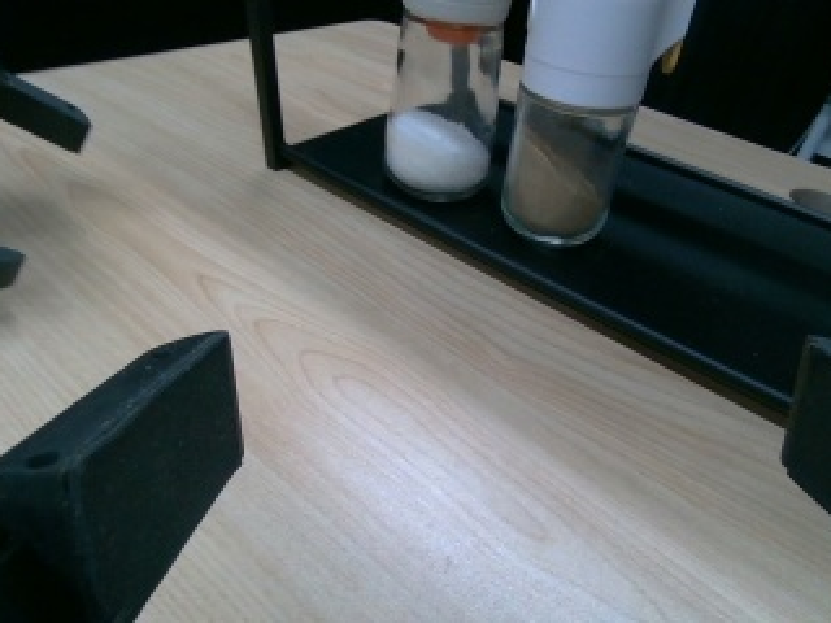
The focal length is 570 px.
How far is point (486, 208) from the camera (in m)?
0.339
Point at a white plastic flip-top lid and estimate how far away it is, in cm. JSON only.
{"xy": [598, 40], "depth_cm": 23.8}
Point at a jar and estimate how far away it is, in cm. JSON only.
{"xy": [442, 115], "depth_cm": 30.4}
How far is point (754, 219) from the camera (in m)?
0.363
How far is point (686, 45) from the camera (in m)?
1.915
